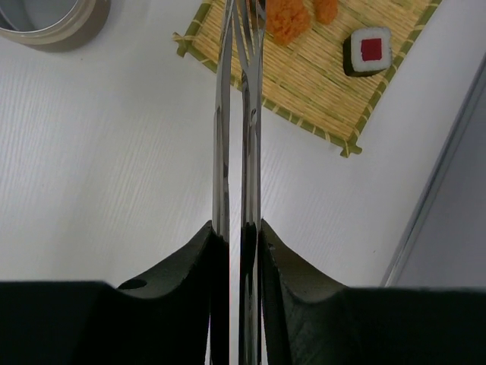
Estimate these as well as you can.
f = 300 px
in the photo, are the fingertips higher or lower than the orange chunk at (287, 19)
lower
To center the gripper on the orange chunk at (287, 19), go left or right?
right
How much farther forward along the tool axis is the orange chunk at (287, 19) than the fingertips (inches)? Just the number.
8
